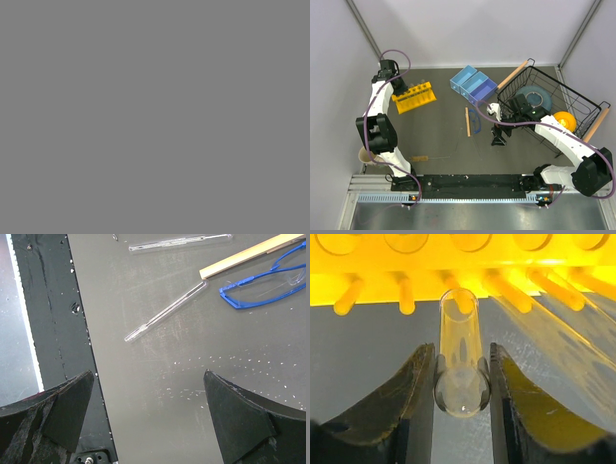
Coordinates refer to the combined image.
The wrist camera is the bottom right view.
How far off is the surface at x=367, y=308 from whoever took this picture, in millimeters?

284mm.

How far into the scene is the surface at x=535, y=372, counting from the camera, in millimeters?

326mm.

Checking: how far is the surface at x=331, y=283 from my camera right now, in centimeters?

26.1cm.

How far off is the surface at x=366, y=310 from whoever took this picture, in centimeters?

28.4cm.

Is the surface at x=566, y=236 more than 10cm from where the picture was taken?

Yes.

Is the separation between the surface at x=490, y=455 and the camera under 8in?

No.

